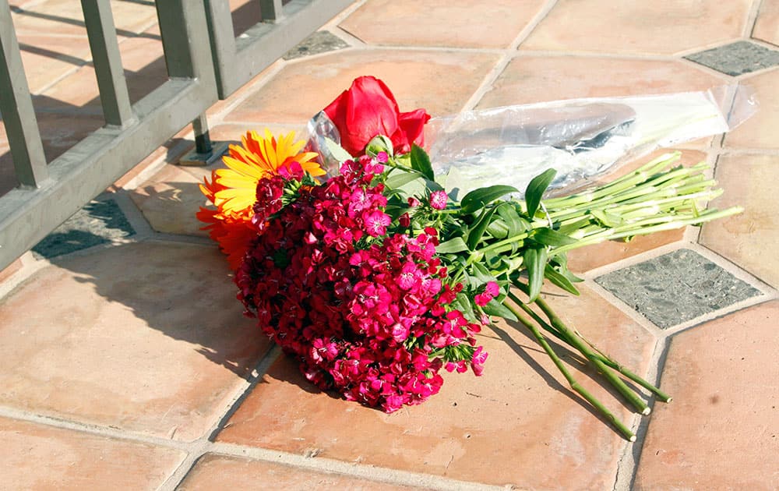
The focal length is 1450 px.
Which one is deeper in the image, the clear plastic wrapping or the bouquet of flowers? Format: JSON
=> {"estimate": "clear plastic wrapping"}
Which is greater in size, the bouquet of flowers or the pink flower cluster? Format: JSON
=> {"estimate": "bouquet of flowers"}
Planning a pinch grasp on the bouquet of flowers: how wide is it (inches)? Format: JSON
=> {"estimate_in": 9.0}
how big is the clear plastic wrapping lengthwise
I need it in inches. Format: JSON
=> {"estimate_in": 17.2}
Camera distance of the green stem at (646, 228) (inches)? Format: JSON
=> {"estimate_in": 50.0}
